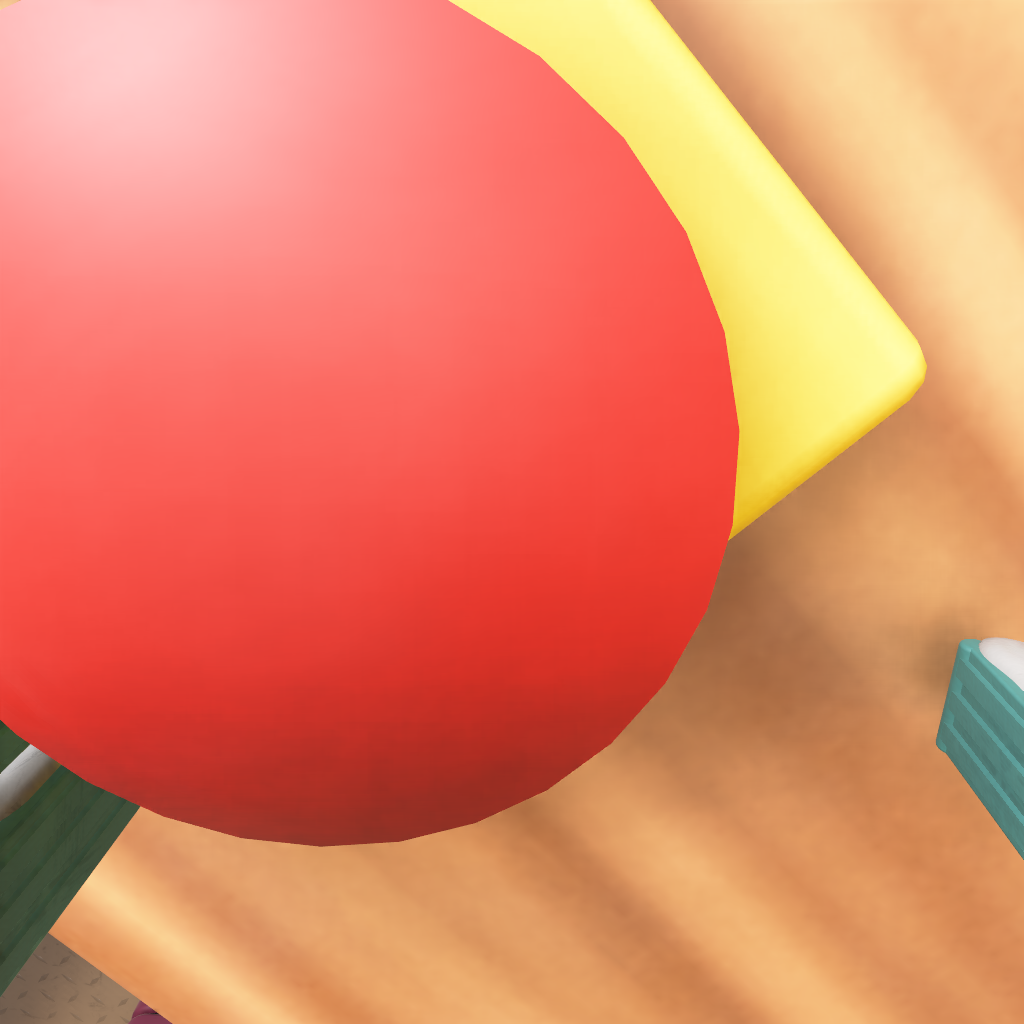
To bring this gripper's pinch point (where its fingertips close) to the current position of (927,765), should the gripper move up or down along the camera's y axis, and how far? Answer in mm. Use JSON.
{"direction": "down", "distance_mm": 19}

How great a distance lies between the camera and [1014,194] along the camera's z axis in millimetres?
112

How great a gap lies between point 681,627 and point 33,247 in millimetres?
45

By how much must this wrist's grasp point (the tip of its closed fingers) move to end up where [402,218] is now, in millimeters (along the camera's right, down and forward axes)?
(-11, -40, -85)

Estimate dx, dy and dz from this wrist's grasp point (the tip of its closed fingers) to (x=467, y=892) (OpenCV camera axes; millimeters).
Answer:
(-13, 47, 28)

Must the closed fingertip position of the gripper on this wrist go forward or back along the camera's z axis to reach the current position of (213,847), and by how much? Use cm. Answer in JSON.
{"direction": "forward", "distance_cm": 2.7}

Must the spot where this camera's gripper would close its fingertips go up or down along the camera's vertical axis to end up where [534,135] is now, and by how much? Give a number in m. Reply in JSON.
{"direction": "up", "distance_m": 0.044}

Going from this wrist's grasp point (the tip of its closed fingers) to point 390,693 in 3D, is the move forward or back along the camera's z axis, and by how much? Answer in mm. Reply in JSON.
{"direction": "back", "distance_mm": 76}

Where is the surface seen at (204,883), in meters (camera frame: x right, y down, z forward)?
(-0.058, 0.070, 0.161)

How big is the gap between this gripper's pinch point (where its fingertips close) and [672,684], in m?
0.024

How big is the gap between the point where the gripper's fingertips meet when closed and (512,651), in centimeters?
7.8

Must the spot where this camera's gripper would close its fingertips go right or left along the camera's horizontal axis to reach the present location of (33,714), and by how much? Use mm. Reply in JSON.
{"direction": "left", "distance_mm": 39}

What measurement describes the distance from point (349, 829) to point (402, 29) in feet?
0.175

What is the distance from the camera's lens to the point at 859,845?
149 millimetres

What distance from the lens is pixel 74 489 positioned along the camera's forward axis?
50 millimetres

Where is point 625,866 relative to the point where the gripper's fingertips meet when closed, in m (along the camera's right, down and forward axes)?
(0.016, 0.040, 0.023)

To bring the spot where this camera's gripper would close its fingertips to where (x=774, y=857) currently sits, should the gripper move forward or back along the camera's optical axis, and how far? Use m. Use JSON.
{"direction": "forward", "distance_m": 0.021}

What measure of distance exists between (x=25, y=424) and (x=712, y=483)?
41mm

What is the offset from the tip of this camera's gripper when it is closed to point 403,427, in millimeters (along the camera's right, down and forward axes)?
(-11, -29, -83)

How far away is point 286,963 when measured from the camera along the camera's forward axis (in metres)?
0.167
